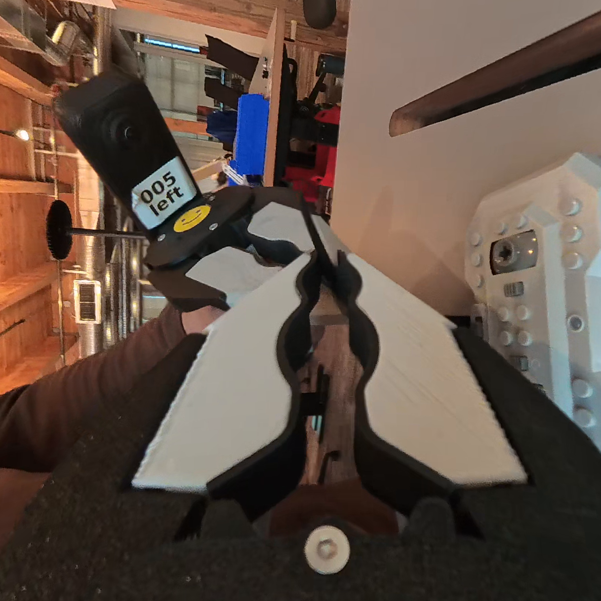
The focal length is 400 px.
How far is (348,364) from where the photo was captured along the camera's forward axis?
2603mm

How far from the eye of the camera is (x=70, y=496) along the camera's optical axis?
65mm

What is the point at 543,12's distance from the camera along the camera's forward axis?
164 mm

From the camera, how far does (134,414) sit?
78 millimetres

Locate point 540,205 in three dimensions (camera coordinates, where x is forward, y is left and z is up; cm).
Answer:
(12.4, -7.9, 3.1)

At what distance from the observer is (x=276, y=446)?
7.0 centimetres

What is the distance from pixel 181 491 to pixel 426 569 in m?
0.038

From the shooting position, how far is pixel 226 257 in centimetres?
20.5

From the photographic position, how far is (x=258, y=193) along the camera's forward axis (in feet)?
0.802

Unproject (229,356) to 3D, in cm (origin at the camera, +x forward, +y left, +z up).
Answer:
(9.0, 1.5, -1.2)

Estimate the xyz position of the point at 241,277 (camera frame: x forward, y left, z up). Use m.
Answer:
(0.187, 0.026, 0.011)

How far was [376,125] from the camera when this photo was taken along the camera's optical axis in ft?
1.146

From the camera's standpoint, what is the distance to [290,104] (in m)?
1.501
